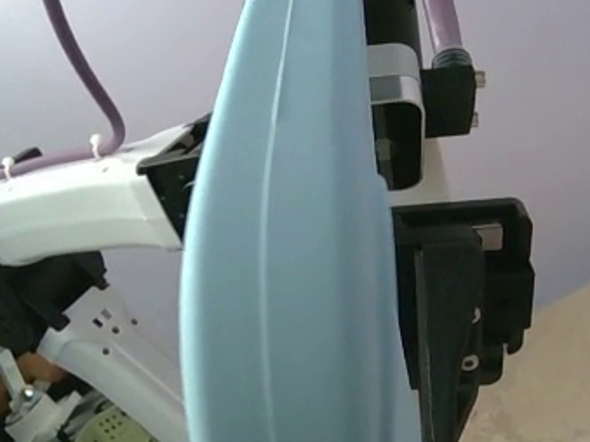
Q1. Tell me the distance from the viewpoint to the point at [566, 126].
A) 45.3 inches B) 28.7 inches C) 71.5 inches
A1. B) 28.7 inches

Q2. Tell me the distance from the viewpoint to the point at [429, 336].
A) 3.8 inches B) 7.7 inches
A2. B) 7.7 inches

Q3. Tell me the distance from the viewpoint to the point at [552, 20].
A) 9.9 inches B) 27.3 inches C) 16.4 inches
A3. B) 27.3 inches

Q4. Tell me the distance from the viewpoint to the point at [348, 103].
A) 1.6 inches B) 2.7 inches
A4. B) 2.7 inches

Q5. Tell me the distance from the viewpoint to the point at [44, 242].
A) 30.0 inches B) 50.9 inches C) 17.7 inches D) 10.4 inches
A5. C) 17.7 inches

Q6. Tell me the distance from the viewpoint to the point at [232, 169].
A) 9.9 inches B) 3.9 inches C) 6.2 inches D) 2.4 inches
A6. D) 2.4 inches

